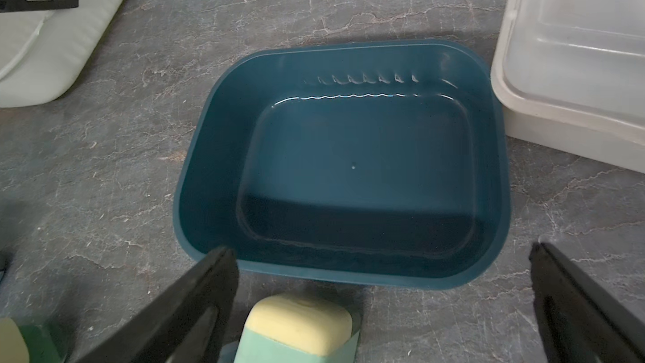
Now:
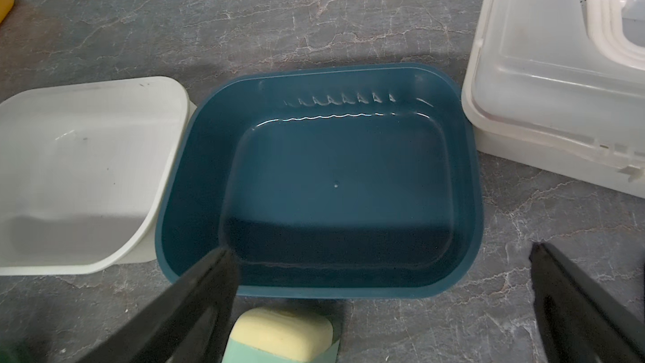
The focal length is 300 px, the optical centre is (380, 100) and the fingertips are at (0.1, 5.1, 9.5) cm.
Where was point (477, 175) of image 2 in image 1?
[506, 162]
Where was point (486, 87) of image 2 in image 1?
[521, 62]
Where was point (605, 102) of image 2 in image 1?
out of view
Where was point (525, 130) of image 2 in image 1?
[565, 110]
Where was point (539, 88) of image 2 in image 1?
[585, 59]
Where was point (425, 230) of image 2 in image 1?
[446, 217]
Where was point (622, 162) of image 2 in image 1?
out of view
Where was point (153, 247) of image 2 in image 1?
[172, 228]
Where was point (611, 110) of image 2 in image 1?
out of view
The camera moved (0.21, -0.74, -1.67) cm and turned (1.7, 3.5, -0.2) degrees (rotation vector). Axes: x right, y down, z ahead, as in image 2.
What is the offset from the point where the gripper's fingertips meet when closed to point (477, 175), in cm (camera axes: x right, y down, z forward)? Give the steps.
In image 1: (506, 162)
Lens distortion: small
Without the rotation = (506, 162) rotated by (-1.7, -3.5, 0.2) degrees = (485, 170)
Parallax in x = 485 - 477 = 8 px, too small to triangulate
Estimated depth ≈ 21.4 cm
Right of the camera ≈ 7.0 cm
Down from the camera ≈ 5.0 cm
Offset = (right, down, depth) - fingertips = (7.0, 5.0, 21.4) - (0.1, 5.1, 9.5) = (6.9, -0.1, 11.9) cm
Between the fingers? no
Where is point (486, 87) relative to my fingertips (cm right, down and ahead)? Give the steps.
In image 1: (521, 62)
Lens distortion: small, but non-square pixels can throw off triangulation
Estimated depth ≈ 20.3 cm
Right of the camera ≈ 7.3 cm
Down from the camera ≈ -0.8 cm
Offset = (right, down, depth) - fingertips = (7.3, -0.8, 20.3) - (0.1, 5.1, 9.5) = (7.2, -5.9, 10.8) cm
Between the fingers? no
